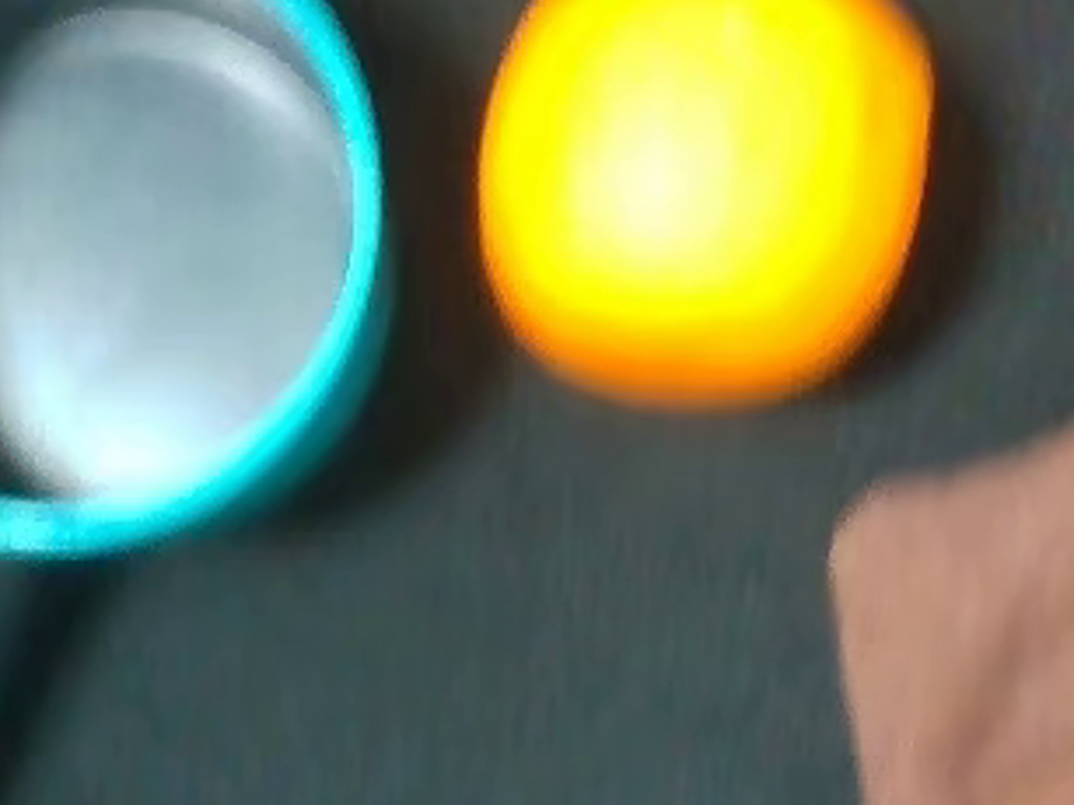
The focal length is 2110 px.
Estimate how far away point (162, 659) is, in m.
0.406
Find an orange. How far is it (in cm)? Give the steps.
Pixel: (708, 106)
Endpoints: (481, 159), (925, 159)
Size in the image = 925 - 481 = 444 px
Physical size ≈ 7.5 cm
Depth = focal length · physical size / size in the image = 2110 · 7.5 / 444 = 35.6 cm
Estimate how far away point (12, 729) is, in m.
0.410
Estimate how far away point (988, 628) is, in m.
0.371
